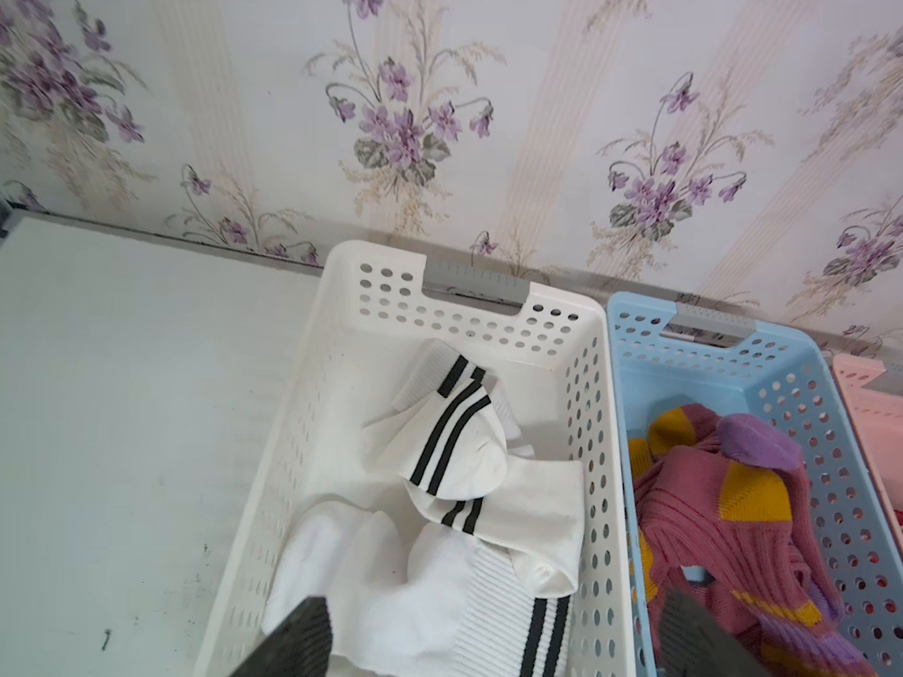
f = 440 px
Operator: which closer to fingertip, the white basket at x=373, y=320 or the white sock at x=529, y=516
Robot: The white sock.
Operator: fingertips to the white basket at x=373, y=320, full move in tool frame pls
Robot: Left: 104 millimetres, down: 44 millimetres and forward: 280 millimetres.
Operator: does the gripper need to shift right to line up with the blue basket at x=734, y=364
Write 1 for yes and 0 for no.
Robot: 1
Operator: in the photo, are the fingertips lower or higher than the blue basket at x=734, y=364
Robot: Lower.
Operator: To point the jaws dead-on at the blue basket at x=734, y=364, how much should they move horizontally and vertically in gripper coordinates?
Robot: Right: 229 millimetres and down: 101 millimetres.
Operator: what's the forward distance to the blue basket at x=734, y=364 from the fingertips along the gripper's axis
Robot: 318 millimetres.
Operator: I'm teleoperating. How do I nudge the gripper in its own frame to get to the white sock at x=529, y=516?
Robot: Right: 21 millimetres, down: 122 millimetres and forward: 153 millimetres.
